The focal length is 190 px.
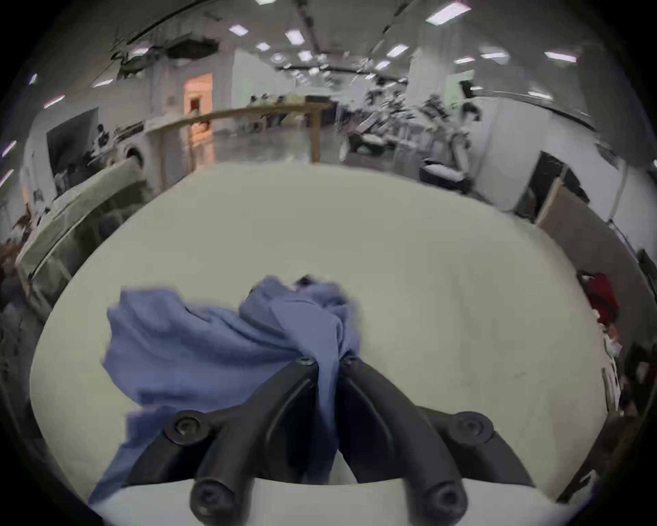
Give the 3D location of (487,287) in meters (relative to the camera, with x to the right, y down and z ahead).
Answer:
(0.331, 0.049, 0.318)

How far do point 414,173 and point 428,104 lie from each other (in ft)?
4.479

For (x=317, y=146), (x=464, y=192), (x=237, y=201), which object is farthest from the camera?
(x=464, y=192)

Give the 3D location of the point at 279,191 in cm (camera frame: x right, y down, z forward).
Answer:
(-14.4, -20.8, 52.7)

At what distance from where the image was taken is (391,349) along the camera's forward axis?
0.722ft

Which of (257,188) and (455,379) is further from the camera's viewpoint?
(257,188)

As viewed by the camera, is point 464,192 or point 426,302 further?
point 464,192

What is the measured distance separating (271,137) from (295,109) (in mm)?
4311

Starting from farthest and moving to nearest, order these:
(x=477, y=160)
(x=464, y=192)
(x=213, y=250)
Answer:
(x=477, y=160) > (x=464, y=192) > (x=213, y=250)

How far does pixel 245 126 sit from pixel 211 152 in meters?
2.327

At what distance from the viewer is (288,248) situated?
344mm

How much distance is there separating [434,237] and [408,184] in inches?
15.98

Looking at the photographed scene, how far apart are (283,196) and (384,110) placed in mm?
3289

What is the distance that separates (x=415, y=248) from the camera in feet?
1.260

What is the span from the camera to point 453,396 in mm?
170

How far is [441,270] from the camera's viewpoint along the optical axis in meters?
0.340

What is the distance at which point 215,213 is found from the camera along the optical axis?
0.421 metres

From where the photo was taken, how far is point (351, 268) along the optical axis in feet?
1.050

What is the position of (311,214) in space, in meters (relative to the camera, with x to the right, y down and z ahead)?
(-0.040, -0.113, 0.441)

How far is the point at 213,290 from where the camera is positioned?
259mm

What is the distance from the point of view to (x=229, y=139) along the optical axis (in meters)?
4.358

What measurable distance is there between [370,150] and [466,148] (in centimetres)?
167.6

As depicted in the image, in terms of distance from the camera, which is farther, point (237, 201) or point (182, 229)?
point (237, 201)
